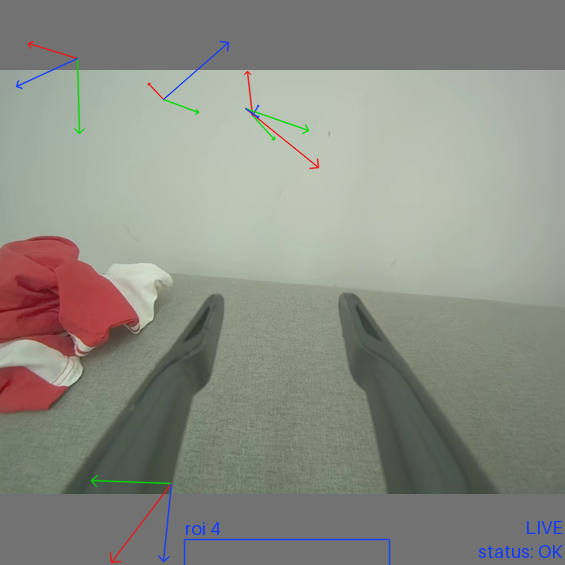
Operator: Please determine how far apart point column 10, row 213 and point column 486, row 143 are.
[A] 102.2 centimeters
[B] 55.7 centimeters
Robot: [A] 102.2 centimeters
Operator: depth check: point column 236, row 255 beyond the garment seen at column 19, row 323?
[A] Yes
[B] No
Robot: [A] Yes
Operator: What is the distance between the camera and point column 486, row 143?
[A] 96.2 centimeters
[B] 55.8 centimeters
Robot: [B] 55.8 centimeters
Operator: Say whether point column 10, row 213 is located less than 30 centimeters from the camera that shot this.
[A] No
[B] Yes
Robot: [A] No
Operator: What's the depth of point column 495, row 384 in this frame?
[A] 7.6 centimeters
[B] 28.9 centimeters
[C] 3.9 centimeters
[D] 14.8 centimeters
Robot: [B] 28.9 centimeters
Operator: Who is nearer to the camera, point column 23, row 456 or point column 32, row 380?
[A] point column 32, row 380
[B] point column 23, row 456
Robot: [B] point column 23, row 456
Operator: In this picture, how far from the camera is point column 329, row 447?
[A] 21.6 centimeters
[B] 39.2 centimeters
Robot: [A] 21.6 centimeters
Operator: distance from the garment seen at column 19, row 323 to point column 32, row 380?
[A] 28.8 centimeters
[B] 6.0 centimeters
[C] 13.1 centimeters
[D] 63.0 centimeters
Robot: [B] 6.0 centimeters
